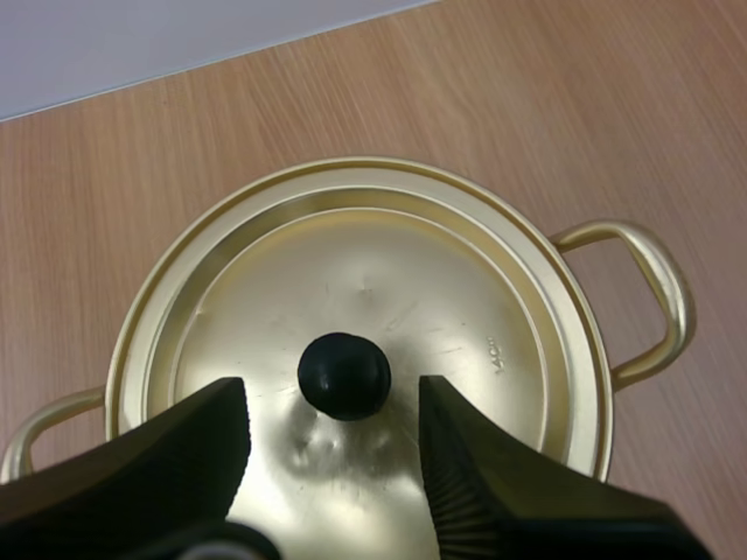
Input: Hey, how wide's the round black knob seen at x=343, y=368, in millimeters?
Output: 27 millimeters.
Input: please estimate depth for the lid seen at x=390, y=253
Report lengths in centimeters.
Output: 17 centimeters.
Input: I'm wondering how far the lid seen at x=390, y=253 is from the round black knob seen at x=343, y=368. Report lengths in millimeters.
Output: 55 millimeters.
